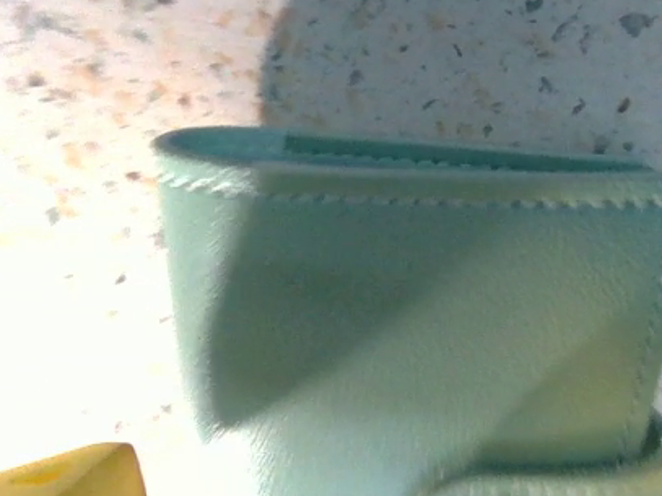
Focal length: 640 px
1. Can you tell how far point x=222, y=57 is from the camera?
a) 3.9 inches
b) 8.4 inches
a
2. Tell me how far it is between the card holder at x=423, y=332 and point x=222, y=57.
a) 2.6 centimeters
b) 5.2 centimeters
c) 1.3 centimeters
b
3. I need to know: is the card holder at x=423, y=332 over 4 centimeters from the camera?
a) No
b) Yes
b
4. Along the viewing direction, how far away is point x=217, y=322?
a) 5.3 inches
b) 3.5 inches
b
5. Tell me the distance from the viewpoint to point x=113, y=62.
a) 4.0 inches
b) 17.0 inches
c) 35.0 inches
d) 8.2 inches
a
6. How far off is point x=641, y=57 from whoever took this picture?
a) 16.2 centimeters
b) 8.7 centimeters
b
